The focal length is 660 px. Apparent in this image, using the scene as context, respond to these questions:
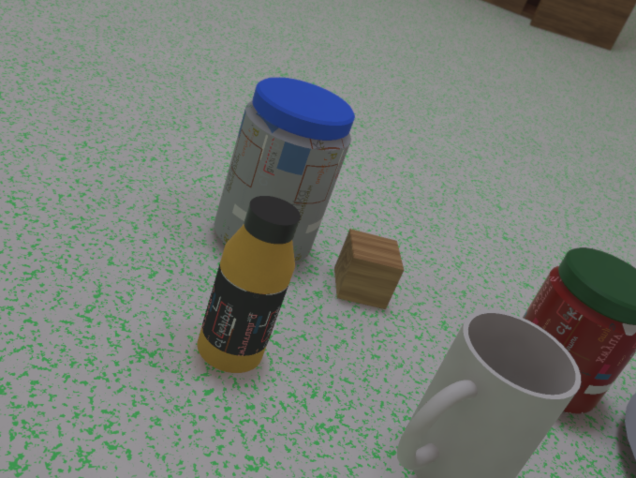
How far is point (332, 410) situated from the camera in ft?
1.351

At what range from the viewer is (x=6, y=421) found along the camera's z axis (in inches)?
13.23

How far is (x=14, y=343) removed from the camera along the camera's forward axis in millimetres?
379

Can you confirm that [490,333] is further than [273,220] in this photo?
Yes

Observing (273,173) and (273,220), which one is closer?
(273,220)

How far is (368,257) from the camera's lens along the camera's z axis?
497mm

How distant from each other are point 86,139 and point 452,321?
359mm

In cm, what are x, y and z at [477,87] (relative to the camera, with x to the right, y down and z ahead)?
(28.5, -27.0, 117.5)

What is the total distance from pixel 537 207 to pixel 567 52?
116.4 cm

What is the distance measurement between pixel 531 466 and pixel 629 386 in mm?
162

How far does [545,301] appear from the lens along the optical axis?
0.464 m

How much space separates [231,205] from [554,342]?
0.816ft

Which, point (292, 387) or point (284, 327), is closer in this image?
point (292, 387)

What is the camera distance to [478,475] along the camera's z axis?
0.368 metres

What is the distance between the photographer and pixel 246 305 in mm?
383

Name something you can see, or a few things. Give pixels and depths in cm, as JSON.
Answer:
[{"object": "bottle", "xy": [250, 287], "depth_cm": 37.7}, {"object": "cube", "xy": [368, 269], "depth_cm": 49.7}, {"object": "jar", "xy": [287, 156], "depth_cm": 46.3}, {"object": "mug", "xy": [488, 409], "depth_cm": 34.7}]

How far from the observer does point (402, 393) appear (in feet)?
1.460

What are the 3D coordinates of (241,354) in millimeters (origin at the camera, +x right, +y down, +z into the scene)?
(-47, 71, 405)
